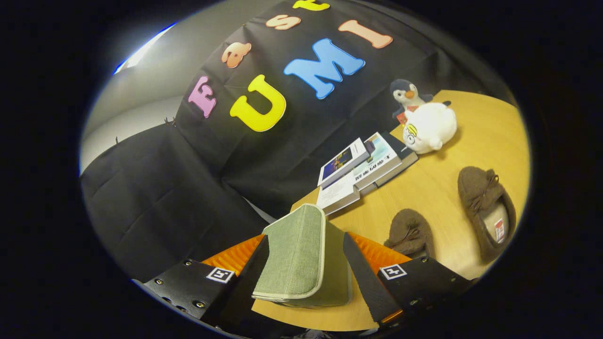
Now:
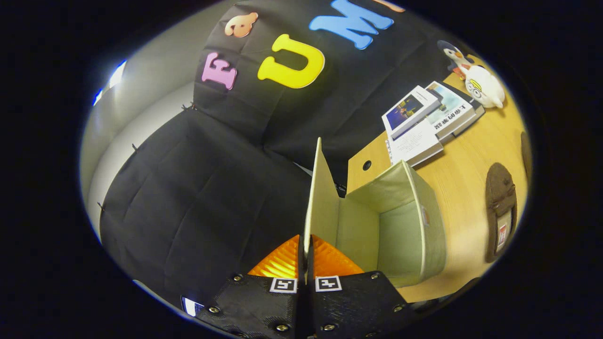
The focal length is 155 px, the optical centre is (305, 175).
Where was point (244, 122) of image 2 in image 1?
[209, 152]
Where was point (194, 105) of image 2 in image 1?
[175, 122]
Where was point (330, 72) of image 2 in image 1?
[289, 119]
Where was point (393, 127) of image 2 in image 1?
[323, 177]
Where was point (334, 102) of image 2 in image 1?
[286, 149]
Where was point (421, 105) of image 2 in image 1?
[351, 158]
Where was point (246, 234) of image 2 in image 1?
[187, 251]
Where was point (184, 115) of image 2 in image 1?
[164, 128]
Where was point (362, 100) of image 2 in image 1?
[310, 150]
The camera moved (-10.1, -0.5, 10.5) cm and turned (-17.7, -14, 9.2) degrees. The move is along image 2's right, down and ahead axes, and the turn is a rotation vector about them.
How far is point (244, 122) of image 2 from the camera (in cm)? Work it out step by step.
Same point in image 1: (209, 152)
Lens distortion: too large to triangulate
Depth by eye ~ 95.6 cm
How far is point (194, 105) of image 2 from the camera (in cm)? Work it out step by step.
Same point in image 1: (175, 122)
Lens distortion: too large to triangulate
Depth by eye ~ 89.4 cm
